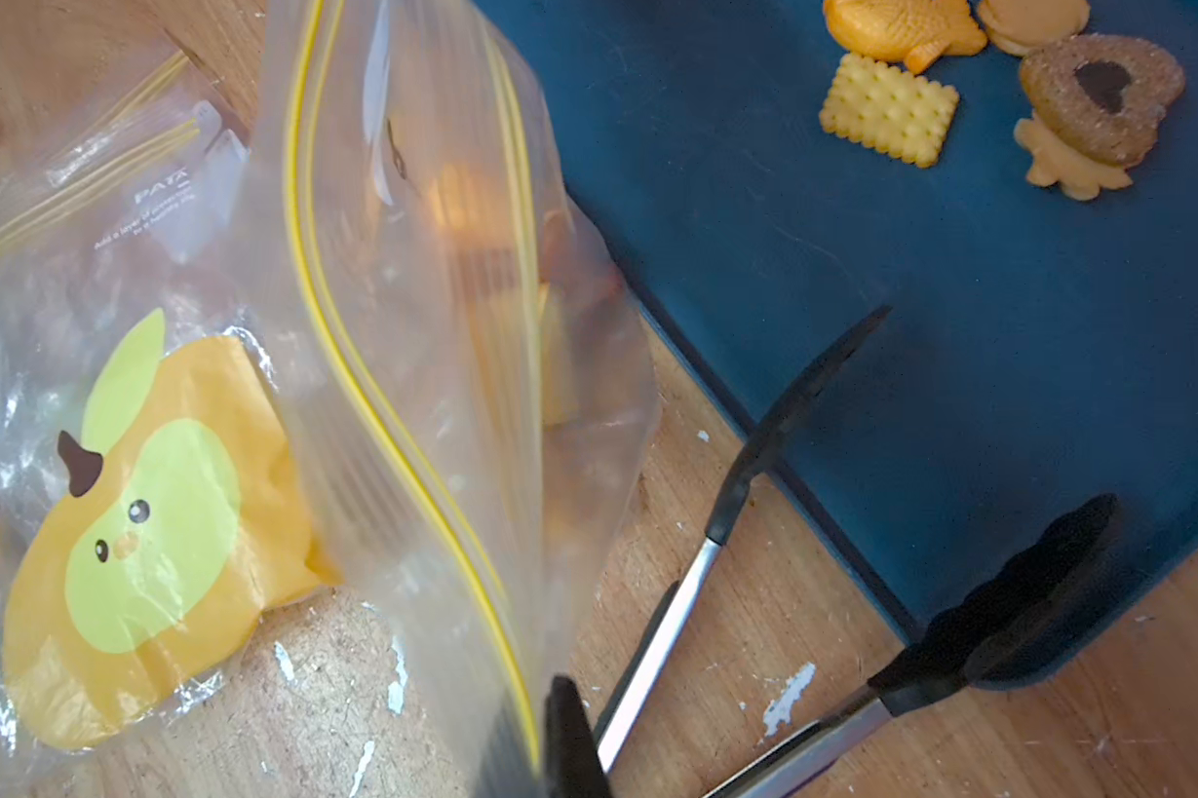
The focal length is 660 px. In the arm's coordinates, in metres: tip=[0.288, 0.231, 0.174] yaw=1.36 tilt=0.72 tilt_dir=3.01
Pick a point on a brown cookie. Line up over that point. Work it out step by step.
Brown cookie: at (1103, 83)
Going straight down, the gripper lands at: (574, 598)
Gap right in the image ~ 0.198 m
Gap up in the image ~ 0.175 m
Image right, in the arm's axes = (cos(yaw), sin(yaw)) = (cos(1.36), sin(1.36)) = (0.209, 0.978)
Image up, in the arm's axes = (-sin(yaw), cos(yaw)) = (-0.978, 0.209)
Move = gap right * image right + gap up * image up = 0.198 * (0.209, 0.978) + 0.175 * (-0.978, 0.209) = (-0.130, 0.230) m
Goal = tip + move = (0.288, 0.231) + (-0.130, 0.230) = (0.158, 0.461) m
Distance to move = sqrt((-0.130)**2 + 0.230**2) = 0.264 m
Lined up before the move (within 0.02 m)? 0.264 >= 0.02, so no
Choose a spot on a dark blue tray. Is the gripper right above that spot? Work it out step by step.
Dark blue tray: at (1130, 343)
Going straight down, the gripper lands at: (574, 598)
Gap right in the image ~ 0.210 m
Gap up in the image ~ 0.089 m
Image right, in the arm's axes = (cos(yaw), sin(yaw)) = (cos(1.36), sin(1.36)) = (0.209, 0.978)
Image up, in the arm's axes = (-sin(yaw), cos(yaw)) = (-0.978, 0.209)
Move = gap right * image right + gap up * image up = 0.210 * (0.209, 0.978) + 0.089 * (-0.978, 0.209) = (-0.043, 0.224) m
Goal = tip + move = (0.288, 0.231) + (-0.043, 0.224) = (0.245, 0.455) m
Distance to move = sqrt((-0.043)**2 + 0.224**2) = 0.228 m
Lined up (within 0.02 m)? 0.228 >= 0.02, so no
